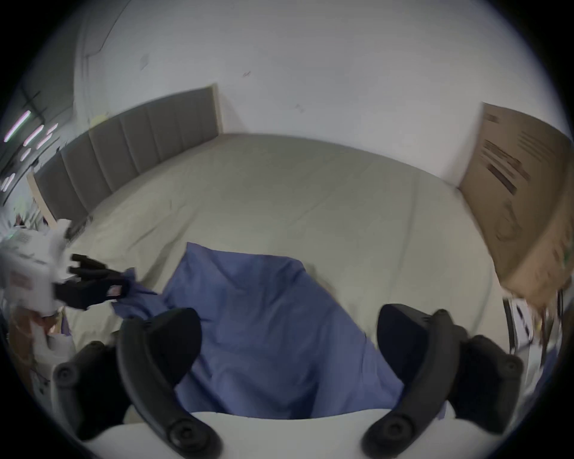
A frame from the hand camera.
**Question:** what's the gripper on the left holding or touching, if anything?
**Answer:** it's gripping the edge of a piece of blue fabric.

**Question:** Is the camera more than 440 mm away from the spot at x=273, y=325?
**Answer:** No

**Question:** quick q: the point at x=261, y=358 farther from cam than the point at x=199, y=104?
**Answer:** No

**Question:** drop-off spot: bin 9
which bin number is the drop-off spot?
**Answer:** the drop-off spot is bin 9.

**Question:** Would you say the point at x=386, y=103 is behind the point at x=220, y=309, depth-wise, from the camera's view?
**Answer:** Yes

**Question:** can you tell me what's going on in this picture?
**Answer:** a robot gripper on the left is handling a blue cloth spread on a beige surface, with a grey padded panel, a pale wall and a cardboard box around it.

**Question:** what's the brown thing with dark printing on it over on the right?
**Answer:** a cardboard box

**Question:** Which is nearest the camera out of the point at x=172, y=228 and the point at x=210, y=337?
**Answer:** The point at x=210, y=337

